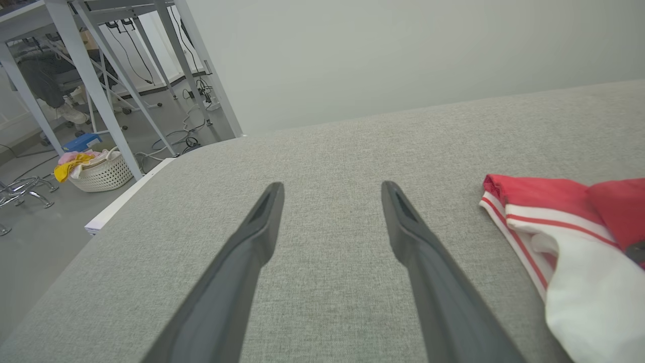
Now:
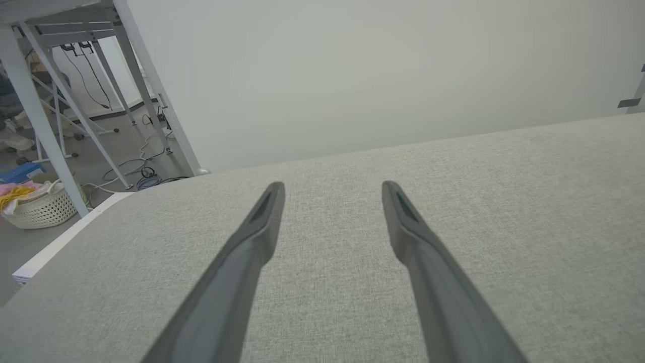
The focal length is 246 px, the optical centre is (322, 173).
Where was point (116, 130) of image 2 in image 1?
[159, 104]
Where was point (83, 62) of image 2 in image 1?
[126, 39]
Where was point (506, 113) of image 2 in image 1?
[564, 73]
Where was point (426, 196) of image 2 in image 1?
[477, 147]
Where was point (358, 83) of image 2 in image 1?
[400, 42]
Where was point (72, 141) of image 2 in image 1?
[121, 115]
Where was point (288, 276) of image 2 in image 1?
[341, 213]
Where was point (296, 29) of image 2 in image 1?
out of view
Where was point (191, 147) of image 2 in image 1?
[234, 114]
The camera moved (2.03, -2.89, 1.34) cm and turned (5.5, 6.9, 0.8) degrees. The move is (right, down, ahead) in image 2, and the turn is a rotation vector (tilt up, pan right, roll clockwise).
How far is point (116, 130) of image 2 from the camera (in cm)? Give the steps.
In image 1: (159, 104)
Lens distortion: too large to triangulate
Estimated depth ≈ 206.3 cm
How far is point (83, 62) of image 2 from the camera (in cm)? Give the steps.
In image 1: (126, 39)
Lens distortion: too large to triangulate
Estimated depth ≈ 190.0 cm
